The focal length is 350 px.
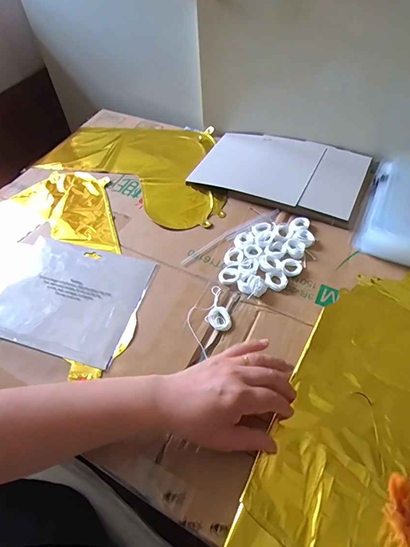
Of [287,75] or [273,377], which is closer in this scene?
[273,377]

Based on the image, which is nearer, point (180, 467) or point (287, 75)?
point (180, 467)

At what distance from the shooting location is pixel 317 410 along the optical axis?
38.0cm

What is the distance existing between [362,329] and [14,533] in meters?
0.56

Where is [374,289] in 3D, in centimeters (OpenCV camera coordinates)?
(21.9, 2.1, 46.3)

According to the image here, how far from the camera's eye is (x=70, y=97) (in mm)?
1143

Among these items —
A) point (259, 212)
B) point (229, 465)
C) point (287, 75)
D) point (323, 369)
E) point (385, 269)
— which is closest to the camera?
point (229, 465)

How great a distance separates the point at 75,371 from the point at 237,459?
20.9 centimetres

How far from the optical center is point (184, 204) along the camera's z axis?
57.8 centimetres

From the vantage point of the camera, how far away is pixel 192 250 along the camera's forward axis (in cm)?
52.2

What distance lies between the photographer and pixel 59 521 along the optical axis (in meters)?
0.53

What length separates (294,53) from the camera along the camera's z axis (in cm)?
73.0

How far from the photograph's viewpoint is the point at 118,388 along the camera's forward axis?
0.33 meters

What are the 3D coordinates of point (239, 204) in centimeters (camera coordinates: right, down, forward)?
(5.7, -11.4, 58.3)

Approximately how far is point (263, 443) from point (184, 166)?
1.564 feet

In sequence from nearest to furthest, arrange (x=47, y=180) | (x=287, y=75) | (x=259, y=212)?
(x=259, y=212)
(x=47, y=180)
(x=287, y=75)

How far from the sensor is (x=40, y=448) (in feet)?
1.01

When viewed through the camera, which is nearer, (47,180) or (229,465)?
(229,465)

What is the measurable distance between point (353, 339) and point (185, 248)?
0.26m

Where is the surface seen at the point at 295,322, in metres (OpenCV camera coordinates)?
(0.112, 0.060, 0.442)

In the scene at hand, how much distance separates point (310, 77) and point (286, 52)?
0.09 metres

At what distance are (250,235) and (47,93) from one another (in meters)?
0.94

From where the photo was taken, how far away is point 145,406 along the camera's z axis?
0.32m
